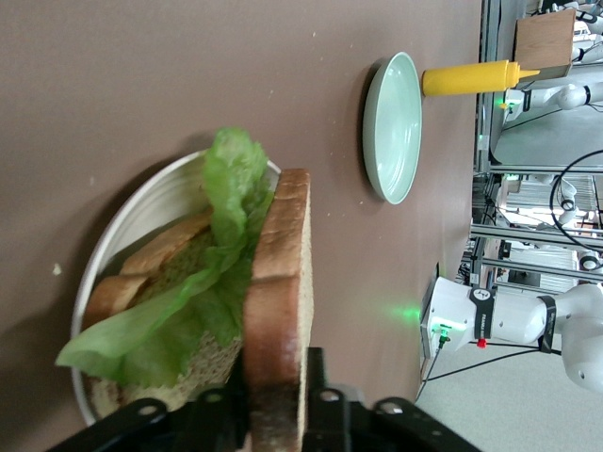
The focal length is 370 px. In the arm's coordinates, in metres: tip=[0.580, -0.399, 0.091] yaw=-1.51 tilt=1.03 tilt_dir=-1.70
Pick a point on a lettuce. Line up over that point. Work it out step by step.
Lettuce: pixel (143, 346)
Spot straight below the gripper: (199, 337)
Error right in the picture ≈ -0.038 m
Error up in the picture ≈ 0.017 m (measured in the arm's xy plane; from this camera angle, the point appears below the landing spot)
Picture right, in the arm's axes = (cos(yaw), sin(yaw)) = (cos(-1.51), sin(-1.51)) = (0.061, -0.998)
Picture up, in the arm's axes = (-sin(yaw), cos(yaw)) = (0.998, 0.061)
Move = error right × picture right + error up × picture up = -0.038 × (0.061, -0.998) + 0.017 × (0.998, 0.061) = (0.015, 0.039) m
Goal = tip + move = (0.580, -0.399) + (0.015, 0.039) = (0.595, -0.360) m
Distance to move = √(0.015² + 0.039²) = 0.042 m
Lined up to begin with (within 0.02 m)? 0.042 ≥ 0.02, so no
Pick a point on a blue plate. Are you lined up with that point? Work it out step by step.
Blue plate: pixel (392, 108)
Spot straight below the gripper: (199, 337)
Error right in the picture ≈ 0.410 m
Error up in the picture ≈ 0.138 m
Picture right, in the arm's axes = (cos(yaw), sin(yaw)) = (cos(-1.51), sin(-1.51)) = (0.061, -0.998)
Picture up, in the arm's axes = (-sin(yaw), cos(yaw)) = (0.998, 0.061)
Move = error right × picture right + error up × picture up = 0.410 × (0.061, -0.998) + 0.138 × (0.998, 0.061) = (0.163, -0.401) m
Goal = tip + move = (0.580, -0.399) + (0.163, -0.401) = (0.743, -0.800) m
Distance to move = √(0.163² + (-0.401)²) = 0.433 m
Lined up (within 0.02 m)? 0.433 ≥ 0.02, so no
